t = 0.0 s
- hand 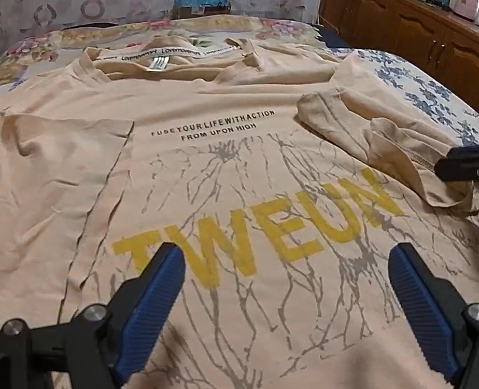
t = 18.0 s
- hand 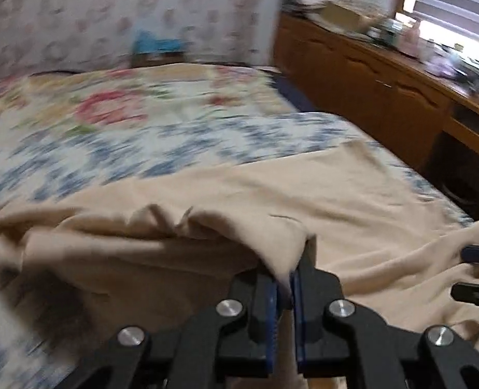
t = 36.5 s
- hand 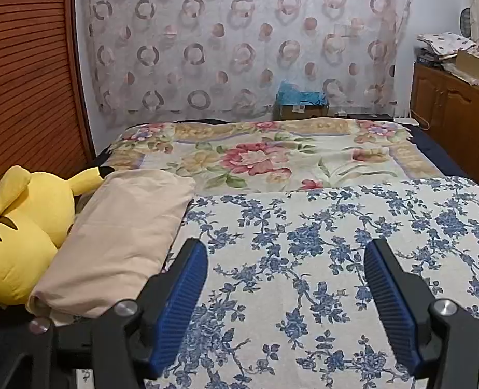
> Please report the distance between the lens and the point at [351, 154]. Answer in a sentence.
The camera's distance to the point at [351, 154] comes out to 47.6 in.
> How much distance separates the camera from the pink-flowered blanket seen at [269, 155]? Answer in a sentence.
Judging by eye, the pink-flowered blanket seen at [269, 155] is 48.6 in from the camera.
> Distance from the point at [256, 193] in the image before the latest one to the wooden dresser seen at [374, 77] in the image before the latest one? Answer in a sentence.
The 3D distance between the wooden dresser seen at [374, 77] in the image before the latest one and the point at [256, 193] in the image before the latest one comes to 55.6 in.
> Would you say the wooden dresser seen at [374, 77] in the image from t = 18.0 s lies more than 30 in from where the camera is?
yes
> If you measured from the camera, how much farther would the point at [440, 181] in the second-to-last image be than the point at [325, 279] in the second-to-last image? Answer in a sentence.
Taking the point at [325, 279] in the second-to-last image as the reference, the point at [440, 181] in the second-to-last image is farther away by 51.7 in.
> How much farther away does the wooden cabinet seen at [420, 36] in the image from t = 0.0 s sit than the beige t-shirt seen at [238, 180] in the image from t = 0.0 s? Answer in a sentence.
Behind the beige t-shirt seen at [238, 180] in the image from t = 0.0 s, at a greater camera distance, sits the wooden cabinet seen at [420, 36] in the image from t = 0.0 s, by 39.8 in.
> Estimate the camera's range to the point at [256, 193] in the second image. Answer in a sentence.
The distance from the camera to the point at [256, 193] in the second image is 14.2 in.
